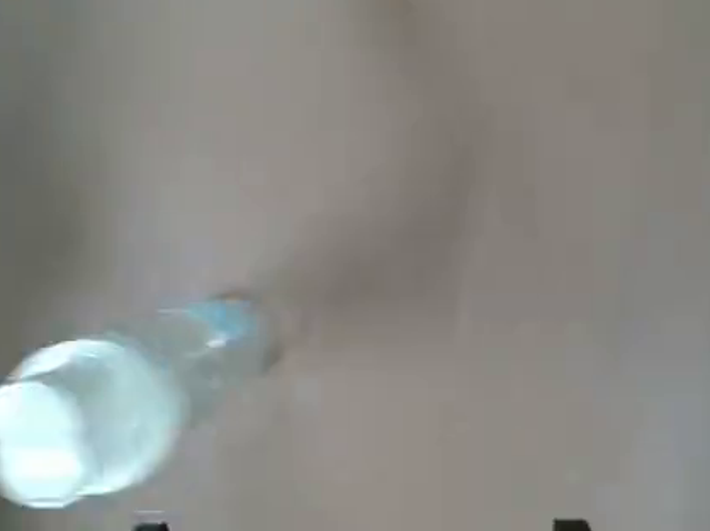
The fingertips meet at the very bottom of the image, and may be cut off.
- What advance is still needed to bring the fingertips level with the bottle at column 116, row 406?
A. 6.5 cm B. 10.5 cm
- B
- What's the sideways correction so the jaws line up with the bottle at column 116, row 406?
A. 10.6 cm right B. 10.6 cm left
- B
